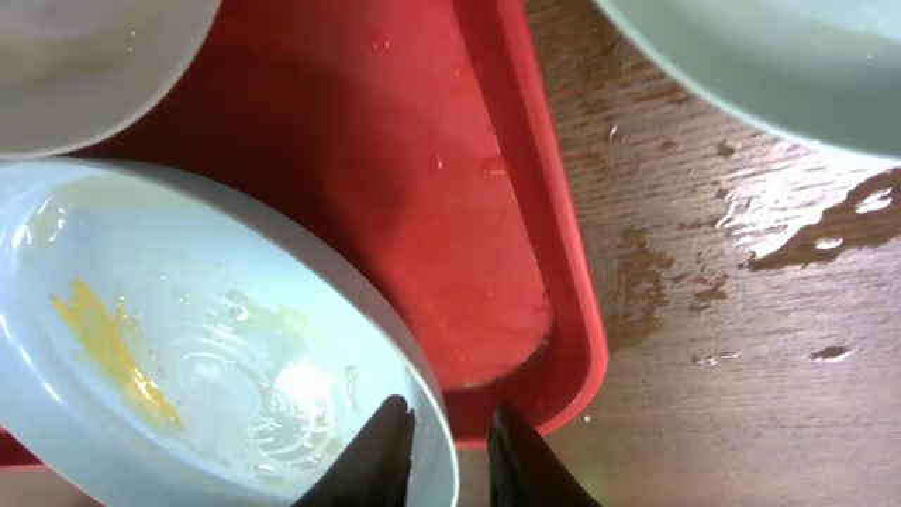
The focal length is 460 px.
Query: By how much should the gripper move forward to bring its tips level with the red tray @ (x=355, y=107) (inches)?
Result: Roughly 1.6 in
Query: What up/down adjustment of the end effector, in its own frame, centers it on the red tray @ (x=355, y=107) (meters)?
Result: Up 0.057 m
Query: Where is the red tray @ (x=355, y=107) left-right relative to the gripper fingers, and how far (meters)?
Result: Left 0.022 m
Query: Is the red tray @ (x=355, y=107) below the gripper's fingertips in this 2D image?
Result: No
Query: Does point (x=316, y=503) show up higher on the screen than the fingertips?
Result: No
